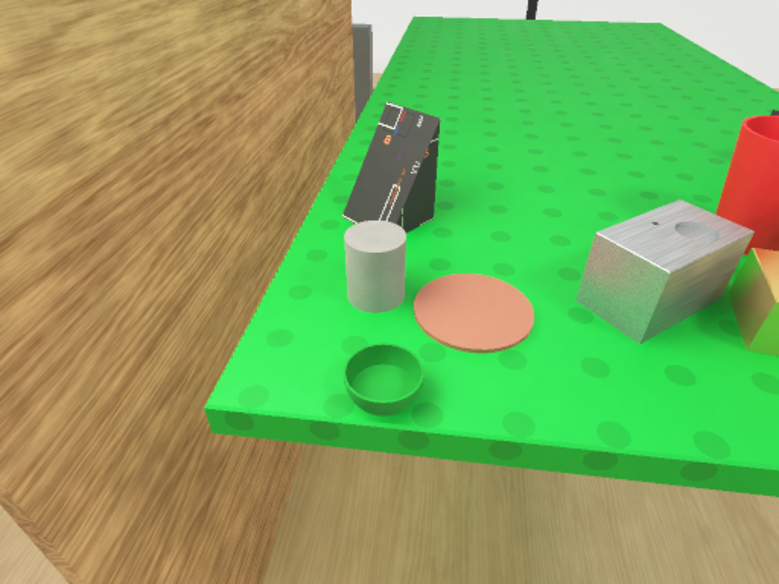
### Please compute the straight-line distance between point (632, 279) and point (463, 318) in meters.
0.124 m

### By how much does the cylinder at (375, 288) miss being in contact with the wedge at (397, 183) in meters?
0.060 m

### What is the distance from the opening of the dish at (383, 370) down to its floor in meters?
0.016 m

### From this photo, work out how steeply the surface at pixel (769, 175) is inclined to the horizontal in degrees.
83°

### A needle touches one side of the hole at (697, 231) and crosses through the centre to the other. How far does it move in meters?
0.031 m

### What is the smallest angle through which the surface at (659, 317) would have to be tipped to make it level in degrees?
89°

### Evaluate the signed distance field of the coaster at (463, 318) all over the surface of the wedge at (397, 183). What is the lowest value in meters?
0.077 m

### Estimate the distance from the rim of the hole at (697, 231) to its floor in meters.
0.004 m

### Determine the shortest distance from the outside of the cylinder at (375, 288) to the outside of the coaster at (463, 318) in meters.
0.010 m

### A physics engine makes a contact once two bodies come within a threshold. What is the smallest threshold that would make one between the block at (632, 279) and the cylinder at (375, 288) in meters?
0.142 m

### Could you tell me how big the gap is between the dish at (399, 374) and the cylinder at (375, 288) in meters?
0.055 m

